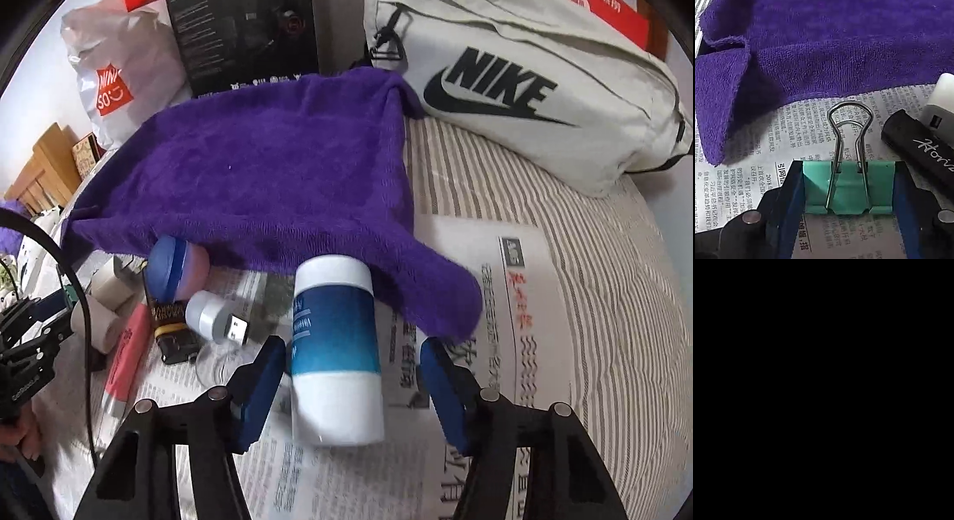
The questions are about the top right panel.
(1) The mint-green binder clip at (849, 187) and the towel at (853, 15): which is further from the camera? Reply in plain English.
Solution: In terms of distance to the camera, between the mint-green binder clip at (849, 187) and the towel at (853, 15) the larger belongs to the towel.
(2) Guess how far the surface at (830, 258) is from the lens. [cm] Roughly is fine. Reply in plain English.
Solution: Relative to the camera, the surface at (830, 258) sits at a depth of 11 cm.
(3) Give the depth of the surface at (756, 227) relative to the camera. [cm] Roughly is fine. Reply in plain English.
Solution: The surface at (756, 227) lies at roughly 7 cm from the camera.
(4) Is the surface at (848, 101) farther from the camera than the surface at (700, 121)?
Solution: yes
(5) From the camera, how far is the surface at (946, 91) (cm)? Roughly is fine. Reply in plain English.
Solution: The depth of the surface at (946, 91) is 12 cm.
(6) For the log: distance between the towel at (853, 15) and the mint-green binder clip at (849, 187) (cm)? Roughly is fine. Reply in plain English.
Solution: The distance from the towel at (853, 15) to the mint-green binder clip at (849, 187) is 15 cm.
